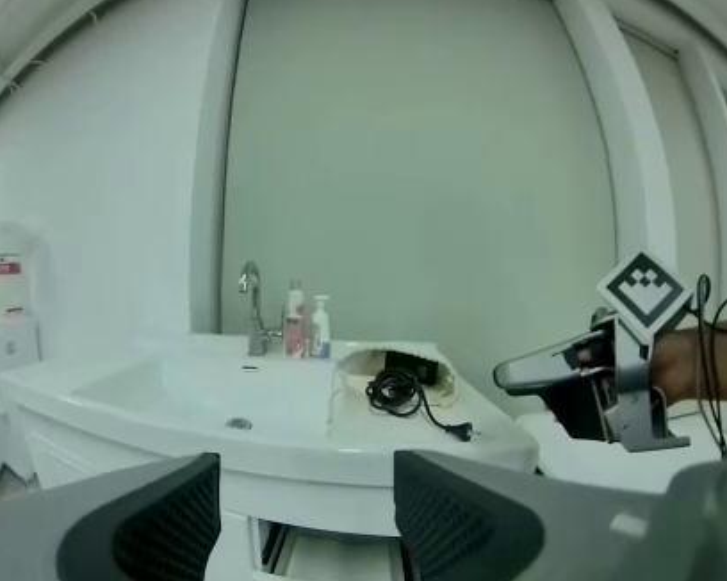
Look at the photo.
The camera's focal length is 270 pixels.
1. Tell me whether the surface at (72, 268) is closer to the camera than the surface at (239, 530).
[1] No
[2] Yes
1
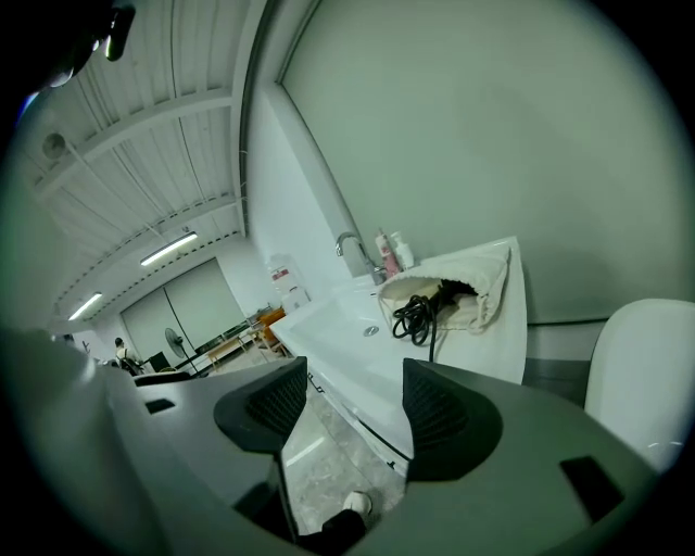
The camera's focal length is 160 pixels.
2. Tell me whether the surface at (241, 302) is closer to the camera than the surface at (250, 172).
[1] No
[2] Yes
1
